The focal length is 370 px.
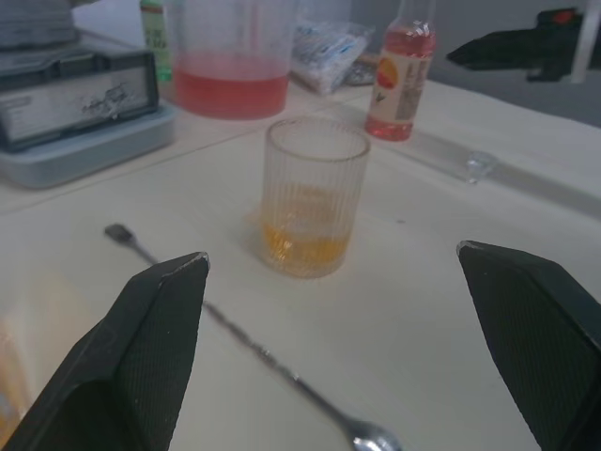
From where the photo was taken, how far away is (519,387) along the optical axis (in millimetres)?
74

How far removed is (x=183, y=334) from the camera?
0.266 ft

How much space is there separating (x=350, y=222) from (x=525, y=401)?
193 millimetres

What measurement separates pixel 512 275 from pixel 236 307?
18.0 centimetres

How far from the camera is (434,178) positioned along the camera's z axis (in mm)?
404

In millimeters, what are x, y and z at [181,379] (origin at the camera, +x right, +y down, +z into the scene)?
(-25, 33, 78)

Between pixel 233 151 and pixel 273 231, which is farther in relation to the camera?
pixel 233 151

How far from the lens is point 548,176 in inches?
17.07

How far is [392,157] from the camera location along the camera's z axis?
44.0cm

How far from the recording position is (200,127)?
45.8 cm

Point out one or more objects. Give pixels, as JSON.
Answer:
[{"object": "ribbed glass", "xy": [314, 198]}]

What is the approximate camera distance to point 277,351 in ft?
0.678

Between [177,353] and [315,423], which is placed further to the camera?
[315,423]

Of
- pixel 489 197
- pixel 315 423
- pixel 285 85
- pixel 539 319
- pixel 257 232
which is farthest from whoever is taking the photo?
pixel 285 85

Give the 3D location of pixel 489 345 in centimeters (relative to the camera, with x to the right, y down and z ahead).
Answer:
(4.4, 2.8, 8.5)

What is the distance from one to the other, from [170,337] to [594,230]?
409 millimetres

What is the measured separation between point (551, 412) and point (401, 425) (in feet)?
0.417

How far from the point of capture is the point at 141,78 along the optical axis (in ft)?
1.234
